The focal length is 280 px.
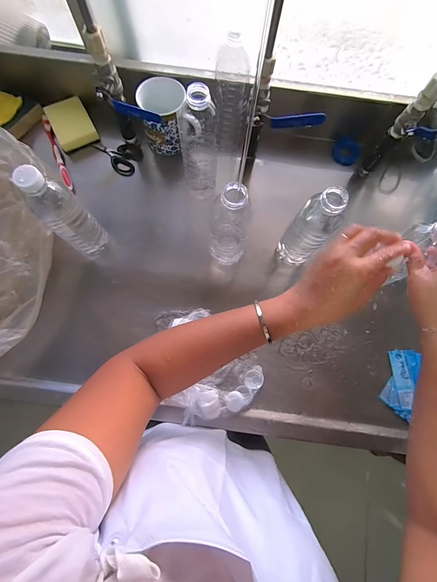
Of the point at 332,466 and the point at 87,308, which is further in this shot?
the point at 332,466

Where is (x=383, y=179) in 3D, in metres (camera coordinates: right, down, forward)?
(0.383, -0.259, 0.653)

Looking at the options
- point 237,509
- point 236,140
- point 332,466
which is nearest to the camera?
point 237,509

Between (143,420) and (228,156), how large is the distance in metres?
0.534

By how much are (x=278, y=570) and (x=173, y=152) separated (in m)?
0.636

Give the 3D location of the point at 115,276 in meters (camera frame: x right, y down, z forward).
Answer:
(-0.197, -0.028, 0.539)

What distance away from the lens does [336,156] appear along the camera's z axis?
60.6 cm

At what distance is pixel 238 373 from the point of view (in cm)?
49.0

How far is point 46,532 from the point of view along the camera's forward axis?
162 mm

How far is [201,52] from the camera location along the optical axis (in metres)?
0.556

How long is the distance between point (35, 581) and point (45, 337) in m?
0.455

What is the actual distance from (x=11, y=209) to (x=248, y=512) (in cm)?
58.1

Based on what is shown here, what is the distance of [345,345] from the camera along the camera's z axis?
51.0cm

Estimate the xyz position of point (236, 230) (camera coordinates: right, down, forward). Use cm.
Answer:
(3.1, -10.4, 48.7)

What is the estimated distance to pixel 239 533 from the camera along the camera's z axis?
0.790 feet

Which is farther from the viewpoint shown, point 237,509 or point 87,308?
point 87,308

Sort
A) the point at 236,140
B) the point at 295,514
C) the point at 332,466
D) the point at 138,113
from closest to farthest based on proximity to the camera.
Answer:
the point at 295,514, the point at 138,113, the point at 236,140, the point at 332,466

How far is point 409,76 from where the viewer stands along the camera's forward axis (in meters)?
0.539

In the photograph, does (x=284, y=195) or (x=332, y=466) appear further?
(x=332, y=466)

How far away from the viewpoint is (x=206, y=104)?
1.263 ft

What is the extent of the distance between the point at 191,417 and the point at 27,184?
15.98 inches

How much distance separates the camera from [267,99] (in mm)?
451

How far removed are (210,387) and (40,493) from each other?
0.308 meters
